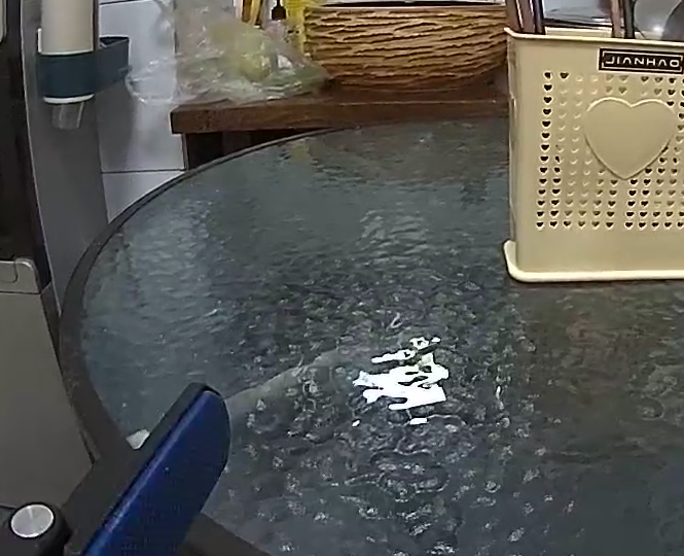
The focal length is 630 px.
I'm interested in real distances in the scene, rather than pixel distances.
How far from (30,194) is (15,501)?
63.1 centimetres

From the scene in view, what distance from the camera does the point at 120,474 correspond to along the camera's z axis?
90mm

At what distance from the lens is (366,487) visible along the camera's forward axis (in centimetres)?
24.7

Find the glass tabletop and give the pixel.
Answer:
(382, 445)

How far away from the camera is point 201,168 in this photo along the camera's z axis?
2.152 ft

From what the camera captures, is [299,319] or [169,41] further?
[169,41]

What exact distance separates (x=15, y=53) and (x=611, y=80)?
771mm

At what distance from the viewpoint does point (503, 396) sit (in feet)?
0.96

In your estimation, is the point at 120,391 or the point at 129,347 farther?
the point at 129,347

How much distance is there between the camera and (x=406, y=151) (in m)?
0.69

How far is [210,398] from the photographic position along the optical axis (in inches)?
4.44

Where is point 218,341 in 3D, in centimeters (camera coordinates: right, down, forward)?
(-7.0, 3.6, 35.3)

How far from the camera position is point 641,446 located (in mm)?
247

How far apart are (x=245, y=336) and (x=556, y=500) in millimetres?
196

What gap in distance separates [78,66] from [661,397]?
0.83 meters

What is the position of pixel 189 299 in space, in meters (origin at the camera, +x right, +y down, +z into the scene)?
(-0.098, 0.015, 0.401)

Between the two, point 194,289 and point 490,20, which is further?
point 490,20

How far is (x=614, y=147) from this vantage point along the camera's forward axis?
34.1 cm
